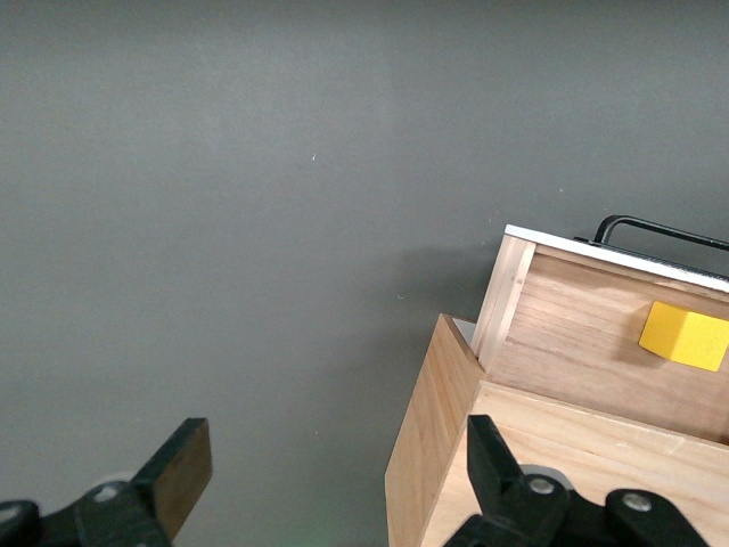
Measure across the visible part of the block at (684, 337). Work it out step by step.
Actual size ≈ 5.0 cm
Opposite edges: (677, 363), (692, 311)
Apparent size = √((692 - 677)² + (363 - 311)²) = 54 px
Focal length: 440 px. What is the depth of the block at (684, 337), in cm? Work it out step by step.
Depth = focal length × actual size / apparent size = 440 × 5.0 / 54 = 40.7 cm
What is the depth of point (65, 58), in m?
0.508
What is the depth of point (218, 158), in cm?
53.4
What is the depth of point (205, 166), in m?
0.536
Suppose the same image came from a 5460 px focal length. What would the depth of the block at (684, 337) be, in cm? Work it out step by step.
Depth = focal length × actual size / apparent size = 5460 × 5.0 / 54 = 505.6 cm
